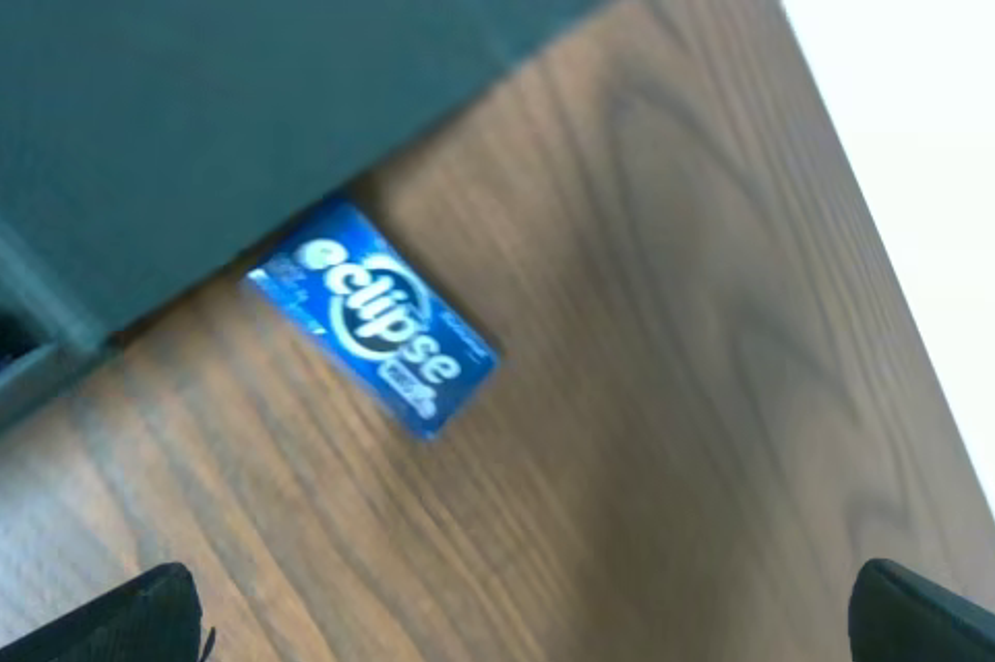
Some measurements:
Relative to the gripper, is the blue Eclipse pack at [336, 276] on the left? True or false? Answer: true
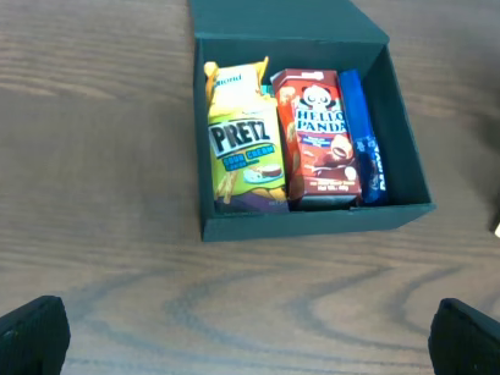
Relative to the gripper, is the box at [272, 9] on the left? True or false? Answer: false
